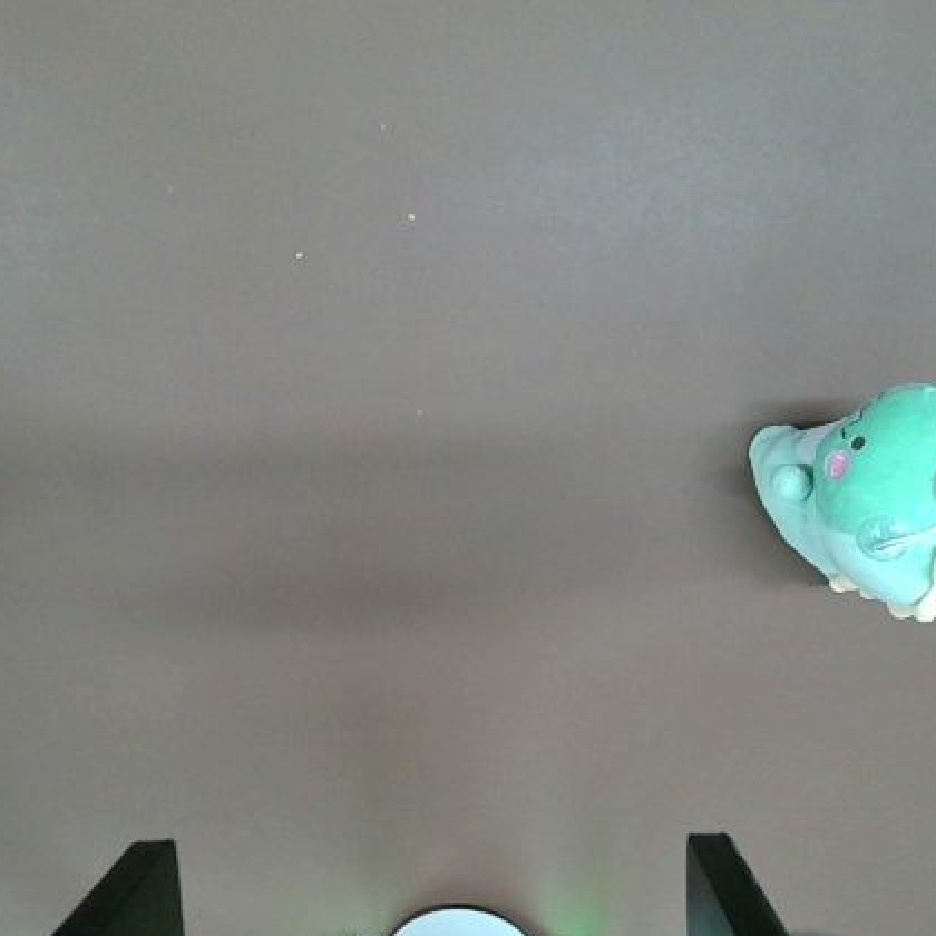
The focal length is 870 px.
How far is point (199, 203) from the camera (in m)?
0.596
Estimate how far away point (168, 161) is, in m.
0.589
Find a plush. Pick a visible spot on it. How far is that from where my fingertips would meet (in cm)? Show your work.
Where the fingertips would meet: at (434, 852), depth ≈ 16.4 cm
Plush: at (890, 495), depth ≈ 46.3 cm
Forward = object depth − fingertip depth = 46.3 − 16.4 = 29.9 cm
Right of the fingertips ≈ 22.6 cm
Down from the fingertips ≈ -8.3 cm
Straight-line distance = √(forward² + right² + down²) = √(29.9² + 22.6² + (-8.3)²) = 38.4 cm
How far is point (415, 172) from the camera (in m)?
0.585
